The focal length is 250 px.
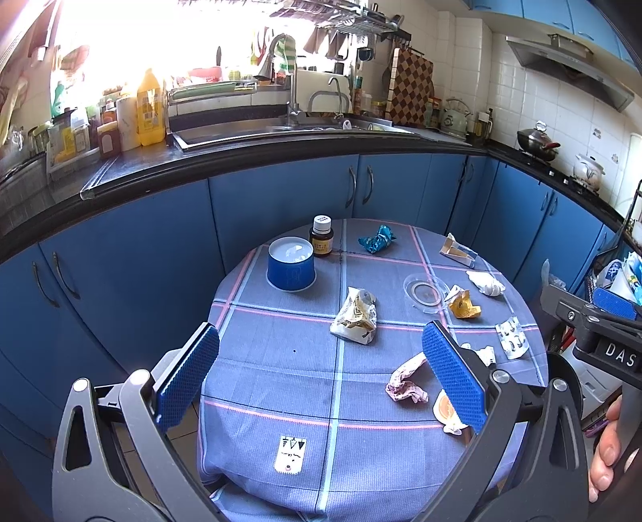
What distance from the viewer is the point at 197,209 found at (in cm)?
41.7

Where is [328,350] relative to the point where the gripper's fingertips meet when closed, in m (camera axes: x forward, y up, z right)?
(0.175, -0.085, 0.011)

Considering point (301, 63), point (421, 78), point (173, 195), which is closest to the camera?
point (173, 195)

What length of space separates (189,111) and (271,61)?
360 mm

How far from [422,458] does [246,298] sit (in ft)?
1.07

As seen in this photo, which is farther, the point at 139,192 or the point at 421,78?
the point at 421,78

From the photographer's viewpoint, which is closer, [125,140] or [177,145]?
[177,145]

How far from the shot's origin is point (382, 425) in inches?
8.82

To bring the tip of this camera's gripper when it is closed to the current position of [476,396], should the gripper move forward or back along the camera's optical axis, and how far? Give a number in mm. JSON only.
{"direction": "back", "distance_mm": 70}

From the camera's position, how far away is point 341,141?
534mm

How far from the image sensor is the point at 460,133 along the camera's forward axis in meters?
1.26

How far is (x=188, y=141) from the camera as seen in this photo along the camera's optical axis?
0.69 m

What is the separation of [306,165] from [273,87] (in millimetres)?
606

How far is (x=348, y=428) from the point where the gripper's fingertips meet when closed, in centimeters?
17.8

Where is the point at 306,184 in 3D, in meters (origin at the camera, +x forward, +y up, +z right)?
(0.539, 0.165, -0.031)

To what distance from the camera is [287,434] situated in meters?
0.21

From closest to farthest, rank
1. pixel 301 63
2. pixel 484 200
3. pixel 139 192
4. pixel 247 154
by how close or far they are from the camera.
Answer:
pixel 139 192
pixel 247 154
pixel 301 63
pixel 484 200

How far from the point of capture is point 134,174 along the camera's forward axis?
320mm

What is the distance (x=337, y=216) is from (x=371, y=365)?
1.435ft

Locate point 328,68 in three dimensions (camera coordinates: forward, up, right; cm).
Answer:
(91.4, 88.6, 3.7)

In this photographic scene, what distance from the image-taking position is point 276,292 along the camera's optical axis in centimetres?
38.3

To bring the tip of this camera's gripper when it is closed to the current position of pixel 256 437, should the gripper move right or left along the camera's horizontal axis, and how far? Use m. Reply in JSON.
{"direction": "left", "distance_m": 0.067}

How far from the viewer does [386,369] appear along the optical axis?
0.935 feet

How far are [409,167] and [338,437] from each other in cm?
76.1

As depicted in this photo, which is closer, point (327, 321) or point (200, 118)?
point (327, 321)

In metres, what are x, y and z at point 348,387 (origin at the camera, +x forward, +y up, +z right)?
(0.263, -0.152, 0.033)

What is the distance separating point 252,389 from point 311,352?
90 millimetres
